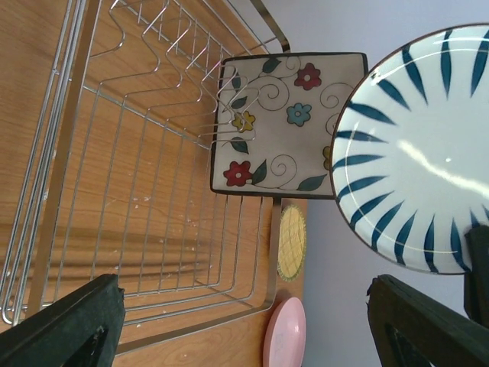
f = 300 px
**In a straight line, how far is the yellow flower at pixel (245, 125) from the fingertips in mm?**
363

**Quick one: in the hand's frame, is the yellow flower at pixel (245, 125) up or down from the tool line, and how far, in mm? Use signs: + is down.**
34

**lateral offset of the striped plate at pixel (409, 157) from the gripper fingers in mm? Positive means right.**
143

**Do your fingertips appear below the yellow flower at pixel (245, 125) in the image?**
yes

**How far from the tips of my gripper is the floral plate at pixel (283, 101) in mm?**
378

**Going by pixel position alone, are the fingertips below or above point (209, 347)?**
above

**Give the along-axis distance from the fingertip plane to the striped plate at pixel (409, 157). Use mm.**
175

